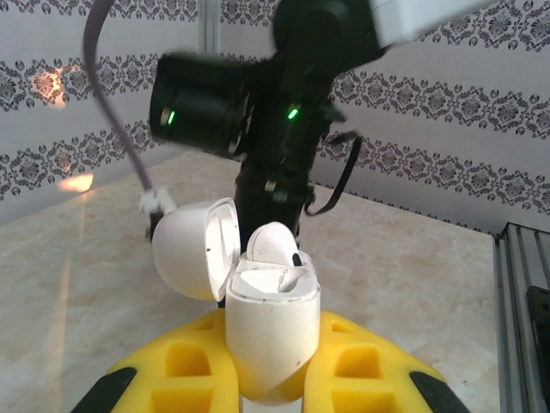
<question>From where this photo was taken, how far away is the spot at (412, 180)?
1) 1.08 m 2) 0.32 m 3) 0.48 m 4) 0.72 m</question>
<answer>4</answer>
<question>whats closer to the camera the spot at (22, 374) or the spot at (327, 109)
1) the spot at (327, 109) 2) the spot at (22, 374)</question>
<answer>1</answer>
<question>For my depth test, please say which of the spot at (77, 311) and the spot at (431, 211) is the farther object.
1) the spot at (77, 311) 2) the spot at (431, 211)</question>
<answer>2</answer>
